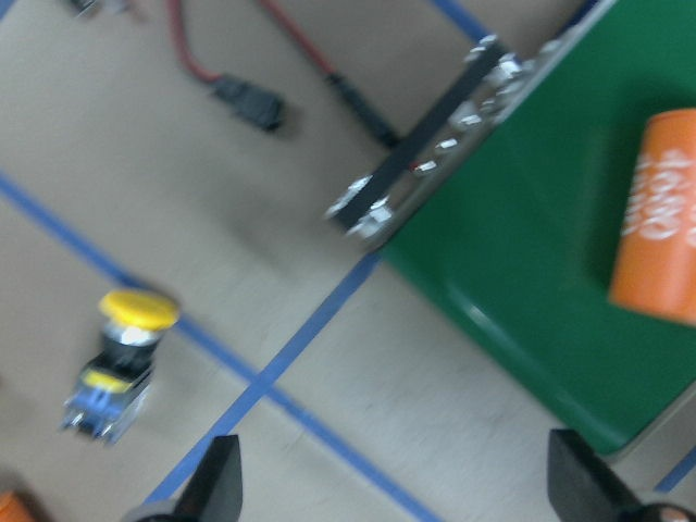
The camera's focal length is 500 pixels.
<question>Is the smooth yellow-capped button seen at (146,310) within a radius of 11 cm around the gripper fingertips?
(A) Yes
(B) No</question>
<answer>(B)</answer>
